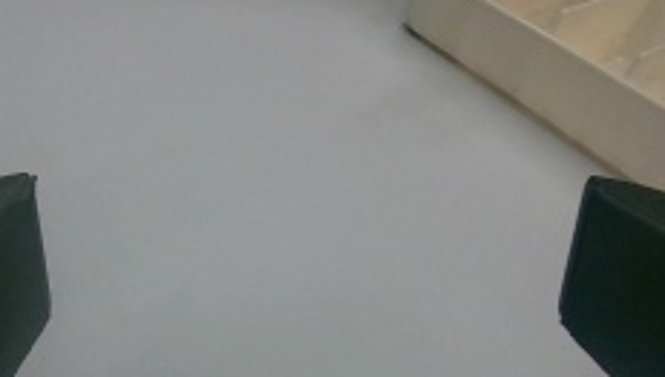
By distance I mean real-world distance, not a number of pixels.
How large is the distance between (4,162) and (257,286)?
0.428ft

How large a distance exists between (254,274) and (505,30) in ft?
0.756

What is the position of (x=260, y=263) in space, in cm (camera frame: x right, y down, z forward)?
(-3.2, 3.3, 26.8)

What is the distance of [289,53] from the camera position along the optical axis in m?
0.402

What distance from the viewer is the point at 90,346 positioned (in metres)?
0.216

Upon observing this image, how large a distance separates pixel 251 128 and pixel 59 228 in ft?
0.395

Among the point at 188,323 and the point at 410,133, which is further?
the point at 410,133

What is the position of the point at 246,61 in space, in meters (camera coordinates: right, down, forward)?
(-0.054, -0.077, 0.384)

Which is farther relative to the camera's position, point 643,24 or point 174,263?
point 643,24

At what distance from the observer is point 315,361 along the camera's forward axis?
23.8cm

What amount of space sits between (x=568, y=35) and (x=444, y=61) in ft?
0.254

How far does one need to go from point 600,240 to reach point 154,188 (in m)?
0.228

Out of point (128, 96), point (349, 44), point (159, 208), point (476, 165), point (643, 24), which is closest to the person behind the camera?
point (159, 208)

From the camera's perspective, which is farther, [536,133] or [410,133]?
[536,133]

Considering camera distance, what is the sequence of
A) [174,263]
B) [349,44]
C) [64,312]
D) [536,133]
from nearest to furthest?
[64,312] → [174,263] → [536,133] → [349,44]

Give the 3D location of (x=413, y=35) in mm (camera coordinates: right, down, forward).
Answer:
(55, -107, 459)

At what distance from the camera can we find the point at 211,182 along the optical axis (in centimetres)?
29.7

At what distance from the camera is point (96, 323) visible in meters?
0.224

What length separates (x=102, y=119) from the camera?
312 mm

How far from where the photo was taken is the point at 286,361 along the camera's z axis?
23.5 cm

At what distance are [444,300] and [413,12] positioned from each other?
0.235 metres

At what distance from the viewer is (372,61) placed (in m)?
0.420

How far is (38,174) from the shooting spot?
27.3 cm
